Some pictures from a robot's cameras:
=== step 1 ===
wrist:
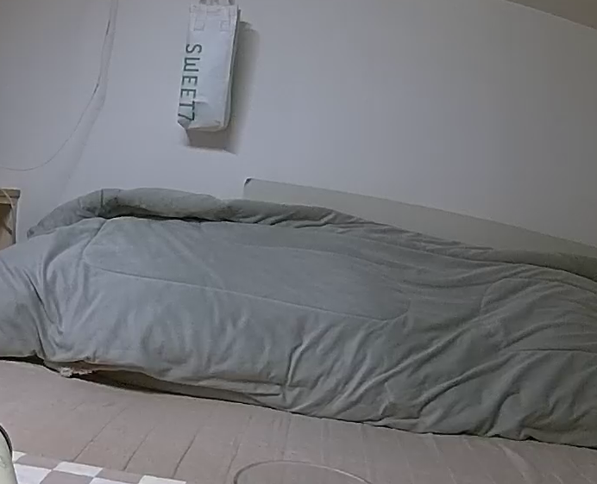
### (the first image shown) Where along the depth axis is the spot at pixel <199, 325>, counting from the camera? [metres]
1.13

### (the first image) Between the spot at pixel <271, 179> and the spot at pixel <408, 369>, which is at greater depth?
spot at pixel <271, 179>

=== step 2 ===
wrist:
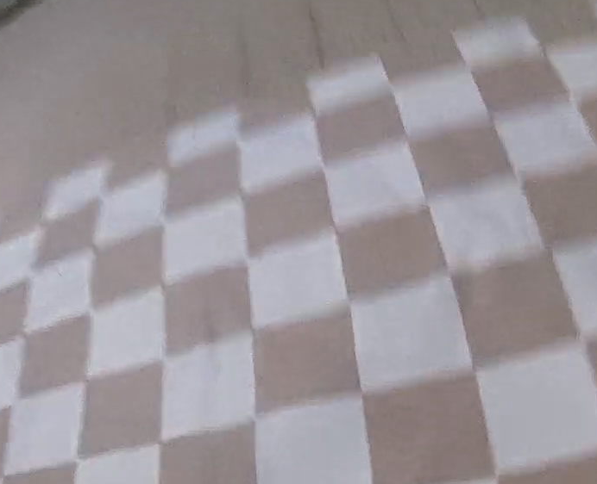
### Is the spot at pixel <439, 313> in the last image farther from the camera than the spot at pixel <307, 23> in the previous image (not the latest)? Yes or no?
no

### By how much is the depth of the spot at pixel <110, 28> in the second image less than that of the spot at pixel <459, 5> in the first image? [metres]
0.89

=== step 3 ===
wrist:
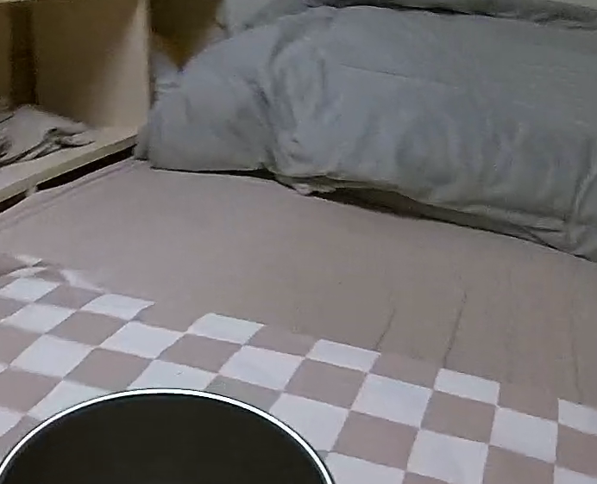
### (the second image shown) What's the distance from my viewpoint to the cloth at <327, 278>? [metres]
0.25

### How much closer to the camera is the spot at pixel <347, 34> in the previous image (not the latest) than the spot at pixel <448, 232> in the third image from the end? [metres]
1.04

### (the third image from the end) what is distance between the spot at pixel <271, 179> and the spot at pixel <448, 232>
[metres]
0.44

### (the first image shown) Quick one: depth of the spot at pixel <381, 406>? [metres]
1.12

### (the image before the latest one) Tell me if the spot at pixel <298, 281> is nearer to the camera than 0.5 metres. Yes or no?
yes

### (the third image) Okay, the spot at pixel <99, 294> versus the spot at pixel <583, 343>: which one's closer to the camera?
spot at pixel <99, 294>

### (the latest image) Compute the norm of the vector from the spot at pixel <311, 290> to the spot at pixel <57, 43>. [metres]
0.77

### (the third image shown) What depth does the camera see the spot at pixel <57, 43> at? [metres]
1.11

